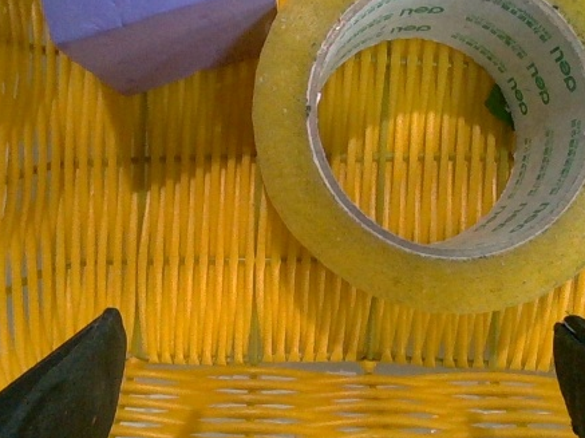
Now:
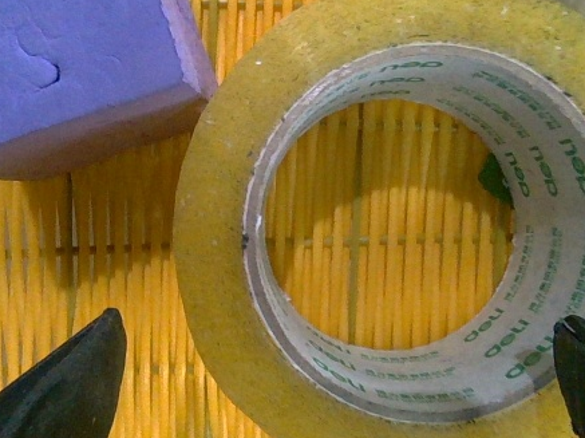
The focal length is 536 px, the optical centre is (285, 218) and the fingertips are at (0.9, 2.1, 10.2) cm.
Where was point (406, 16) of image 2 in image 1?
out of view
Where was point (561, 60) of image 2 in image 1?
out of view
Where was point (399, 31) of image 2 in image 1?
out of view
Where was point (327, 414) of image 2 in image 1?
[369, 246]
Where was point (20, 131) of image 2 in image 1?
[146, 14]
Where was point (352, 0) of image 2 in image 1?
out of view
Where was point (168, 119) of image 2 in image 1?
[242, 34]
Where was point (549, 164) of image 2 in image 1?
[542, 76]
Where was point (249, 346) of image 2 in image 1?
[309, 191]
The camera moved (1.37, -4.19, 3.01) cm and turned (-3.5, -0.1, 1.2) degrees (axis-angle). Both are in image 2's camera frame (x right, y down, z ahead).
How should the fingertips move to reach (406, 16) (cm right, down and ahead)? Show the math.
Same point in image 1: out of view, so can't triangulate
Depth by eye ≈ 10.9 cm
Right of the camera = (x − centre x) × depth / focal length = (406 − 285) × 10.9 / 536 = 2.5 cm
Down from the camera = (y − centre y) × depth / focal length = (16 − 218) × 10.9 / 536 = -4.1 cm
Offset = (right, down, depth) − fingertips = (2.5, -4.1, 10.9) − (0.9, 2.1, 10.2) = (1.6, -6.2, 0.7) cm
Would the fingertips close on that exact spot? no
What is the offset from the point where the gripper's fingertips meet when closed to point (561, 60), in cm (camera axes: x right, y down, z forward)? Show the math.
Same point in image 1: out of view, so can't triangulate
Depth by eye ≈ 11.1 cm
Right of the camera = (x − centre x) × depth / focal length = (561 − 285) × 11.1 / 536 = 5.7 cm
Down from the camera = (y − centre y) × depth / focal length = (60 − 218) × 11.1 / 536 = -3.3 cm
Offset = (right, down, depth) − fingertips = (5.7, -3.3, 11.1) − (0.9, 2.1, 10.2) = (4.8, -5.4, 0.9) cm
Would the fingertips close on that exact spot? no
